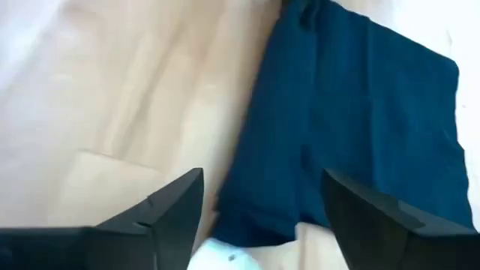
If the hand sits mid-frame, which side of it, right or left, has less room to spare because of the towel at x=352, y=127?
right
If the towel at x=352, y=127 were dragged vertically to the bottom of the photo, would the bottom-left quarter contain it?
no
